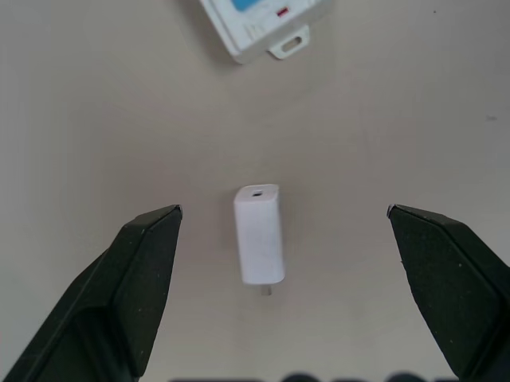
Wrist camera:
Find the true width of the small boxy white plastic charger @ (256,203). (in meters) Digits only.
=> 0.023
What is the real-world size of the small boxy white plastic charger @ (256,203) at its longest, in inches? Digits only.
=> 2.2
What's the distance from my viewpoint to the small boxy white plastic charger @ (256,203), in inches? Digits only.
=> 6.5
